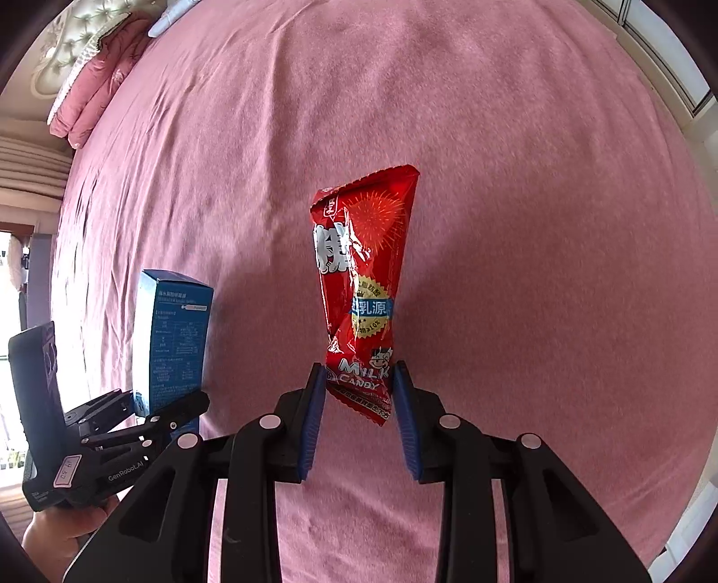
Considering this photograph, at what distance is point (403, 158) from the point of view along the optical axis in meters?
0.141

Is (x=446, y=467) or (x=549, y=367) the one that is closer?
(x=446, y=467)

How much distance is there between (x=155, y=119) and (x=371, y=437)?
0.497 m

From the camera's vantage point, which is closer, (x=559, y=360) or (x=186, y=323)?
(x=559, y=360)

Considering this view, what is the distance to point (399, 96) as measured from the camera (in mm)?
140

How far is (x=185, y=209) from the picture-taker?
211 mm

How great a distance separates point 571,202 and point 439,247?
0.274 ft

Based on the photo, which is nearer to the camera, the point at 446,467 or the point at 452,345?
the point at 446,467

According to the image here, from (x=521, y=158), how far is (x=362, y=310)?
0.400 ft

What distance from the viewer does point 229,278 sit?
0.187 metres

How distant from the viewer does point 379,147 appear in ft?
0.478

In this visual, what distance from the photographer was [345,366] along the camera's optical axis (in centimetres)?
11.3

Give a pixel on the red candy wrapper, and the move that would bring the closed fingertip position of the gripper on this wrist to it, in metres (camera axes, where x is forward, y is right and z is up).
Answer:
[359,287], offset (-0.025, 0.000, 0.042)

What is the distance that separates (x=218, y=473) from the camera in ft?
0.206

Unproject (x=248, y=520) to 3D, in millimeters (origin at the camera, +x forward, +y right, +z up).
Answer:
(41, -23, -46)

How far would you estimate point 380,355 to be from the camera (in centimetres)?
11.0

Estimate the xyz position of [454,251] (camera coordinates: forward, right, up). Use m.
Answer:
(0.132, 0.050, 0.025)

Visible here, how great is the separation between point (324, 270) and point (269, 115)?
157 millimetres

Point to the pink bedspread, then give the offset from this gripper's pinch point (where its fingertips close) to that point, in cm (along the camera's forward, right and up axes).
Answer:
(539, 224), offset (-1.3, 9.3, 7.6)
